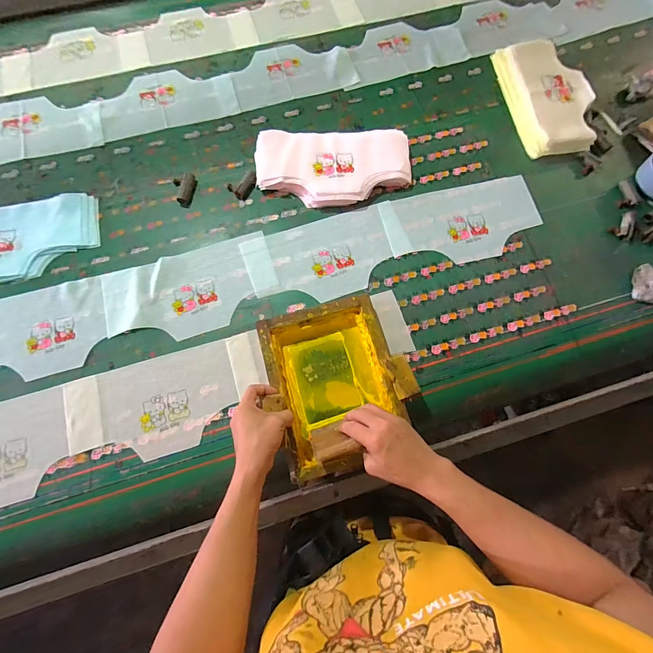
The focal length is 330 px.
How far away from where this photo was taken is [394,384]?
541mm

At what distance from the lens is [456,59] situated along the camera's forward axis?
2.613 ft

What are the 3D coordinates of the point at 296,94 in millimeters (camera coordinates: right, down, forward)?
(-71, -542, 774)

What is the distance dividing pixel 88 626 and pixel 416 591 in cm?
170.1

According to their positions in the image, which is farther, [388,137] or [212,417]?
[388,137]

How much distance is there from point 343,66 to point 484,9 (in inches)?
16.34

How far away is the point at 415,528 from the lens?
1.862 feet

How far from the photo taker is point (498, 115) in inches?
29.59

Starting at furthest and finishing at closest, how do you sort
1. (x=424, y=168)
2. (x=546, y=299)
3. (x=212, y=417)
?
1. (x=424, y=168)
2. (x=546, y=299)
3. (x=212, y=417)

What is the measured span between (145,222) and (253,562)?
0.632m

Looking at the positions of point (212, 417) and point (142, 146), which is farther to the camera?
point (142, 146)

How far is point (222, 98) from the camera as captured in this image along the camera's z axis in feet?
2.517

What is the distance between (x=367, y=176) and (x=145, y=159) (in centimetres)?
47.9

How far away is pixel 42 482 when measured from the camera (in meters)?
0.521

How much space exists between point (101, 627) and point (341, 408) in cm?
161.1

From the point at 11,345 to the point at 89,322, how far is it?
0.136 m

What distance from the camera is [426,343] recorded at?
1.996ft

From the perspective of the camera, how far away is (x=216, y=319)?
610 mm

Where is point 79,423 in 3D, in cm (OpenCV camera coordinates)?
(-41.3, 16.2, 55.3)

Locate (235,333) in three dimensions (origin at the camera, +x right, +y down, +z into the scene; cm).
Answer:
(-16.7, 1.4, 60.9)

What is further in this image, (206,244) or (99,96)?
(99,96)

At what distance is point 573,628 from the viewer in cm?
24.3

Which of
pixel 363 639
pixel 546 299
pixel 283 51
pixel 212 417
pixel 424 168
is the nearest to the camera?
pixel 363 639
